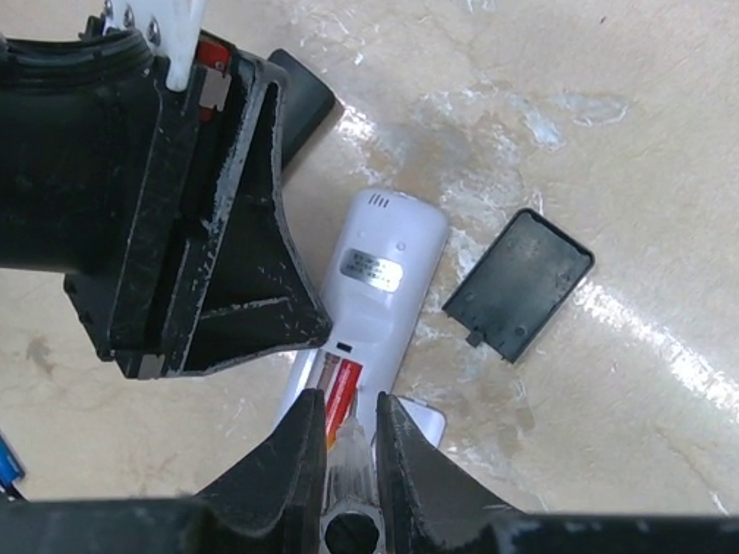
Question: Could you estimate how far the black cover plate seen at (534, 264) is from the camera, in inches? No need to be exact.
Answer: 10

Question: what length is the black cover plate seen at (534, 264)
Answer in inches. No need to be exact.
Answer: 2

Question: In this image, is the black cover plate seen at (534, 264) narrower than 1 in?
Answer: No.

